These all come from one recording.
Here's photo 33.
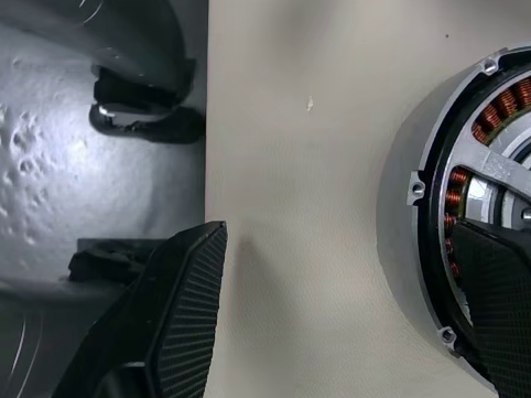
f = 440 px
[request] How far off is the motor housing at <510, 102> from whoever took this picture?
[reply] 9.9 cm
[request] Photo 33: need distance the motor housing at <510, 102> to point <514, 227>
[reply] 3.0 cm
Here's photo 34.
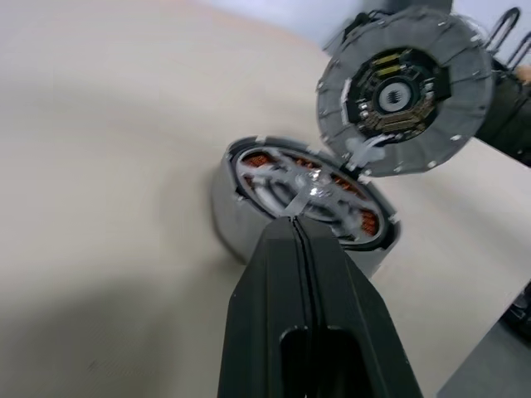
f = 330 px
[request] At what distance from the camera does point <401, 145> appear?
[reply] 18.2 cm
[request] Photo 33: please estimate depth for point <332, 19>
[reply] 11.8 cm
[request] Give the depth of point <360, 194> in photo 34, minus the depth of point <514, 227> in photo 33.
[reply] 7.3 cm
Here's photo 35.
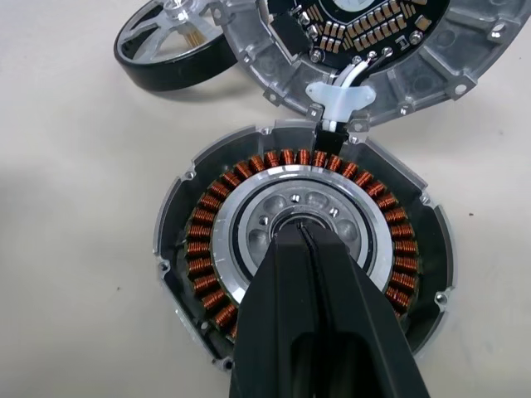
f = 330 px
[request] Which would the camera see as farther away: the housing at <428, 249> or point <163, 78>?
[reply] point <163, 78>
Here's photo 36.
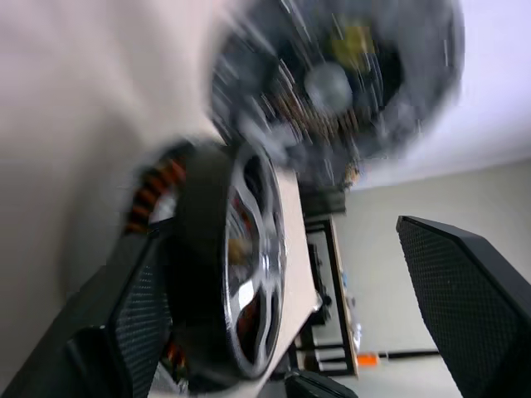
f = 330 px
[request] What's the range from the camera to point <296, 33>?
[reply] 11.6 cm
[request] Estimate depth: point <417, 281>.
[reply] 9.1 cm
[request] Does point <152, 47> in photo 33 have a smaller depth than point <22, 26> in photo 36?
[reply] no
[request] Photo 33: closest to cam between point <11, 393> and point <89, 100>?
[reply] point <11, 393>
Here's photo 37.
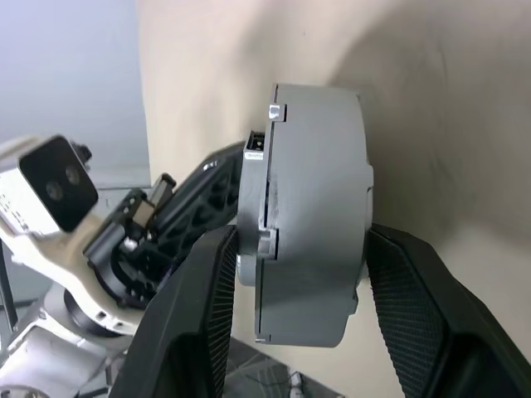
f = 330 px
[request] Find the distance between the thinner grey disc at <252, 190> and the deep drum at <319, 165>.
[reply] 2.1 cm
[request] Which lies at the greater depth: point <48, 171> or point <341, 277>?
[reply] point <48, 171>
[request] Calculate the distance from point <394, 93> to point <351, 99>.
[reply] 2.7 cm
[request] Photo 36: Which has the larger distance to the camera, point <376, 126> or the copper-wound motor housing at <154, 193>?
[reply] point <376, 126>
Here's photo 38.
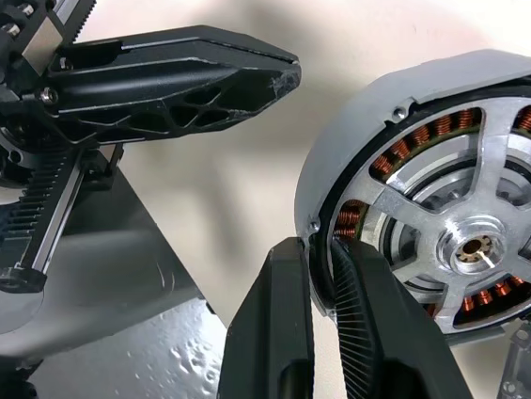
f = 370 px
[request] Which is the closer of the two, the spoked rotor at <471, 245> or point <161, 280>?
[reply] the spoked rotor at <471, 245>
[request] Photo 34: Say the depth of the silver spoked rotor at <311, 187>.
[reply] 16.4 cm
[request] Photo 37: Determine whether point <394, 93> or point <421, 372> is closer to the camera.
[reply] point <421, 372>
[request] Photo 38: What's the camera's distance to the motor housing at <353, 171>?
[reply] 8.1 cm
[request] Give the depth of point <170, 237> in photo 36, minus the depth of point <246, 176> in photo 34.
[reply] -6.8 cm
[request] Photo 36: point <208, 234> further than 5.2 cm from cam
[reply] yes
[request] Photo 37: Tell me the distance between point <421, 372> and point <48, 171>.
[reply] 15.4 cm
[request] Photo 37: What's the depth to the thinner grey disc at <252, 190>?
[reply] 9.5 cm
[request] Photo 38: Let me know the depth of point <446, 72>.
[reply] 8.1 cm
